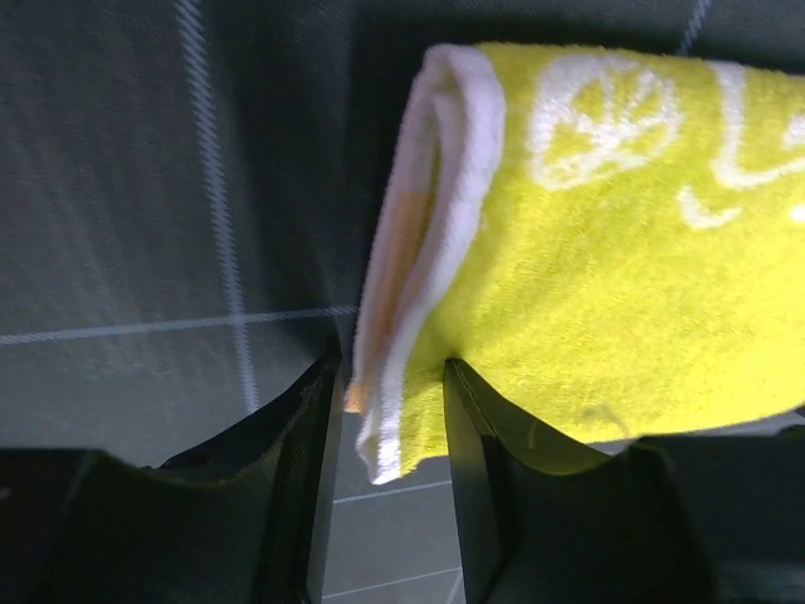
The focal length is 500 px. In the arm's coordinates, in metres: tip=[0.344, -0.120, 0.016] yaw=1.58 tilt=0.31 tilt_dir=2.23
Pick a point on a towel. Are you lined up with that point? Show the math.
Towel: at (591, 235)
Where the gripper would land: (392, 365)
Error right in the image: about 0.048 m
Error up in the image: about 0.046 m
Image right, in the arm's axes = (cos(yaw), sin(yaw)) = (cos(1.58), sin(1.58)) = (-0.009, 1.000)
Image up, in the arm's axes = (-sin(yaw), cos(yaw)) = (-1.000, -0.009)
Move = error right * image right + error up * image up = 0.048 * (-0.009, 1.000) + 0.046 * (-1.000, -0.009) = (-0.046, 0.048) m
Goal = tip + move = (0.344, -0.120) + (-0.046, 0.048) = (0.298, -0.072) m
Distance to move = sqrt((-0.046)^2 + 0.048^2) = 0.066 m
Lined up (within 0.02 m)? 0.066 >= 0.02, so no
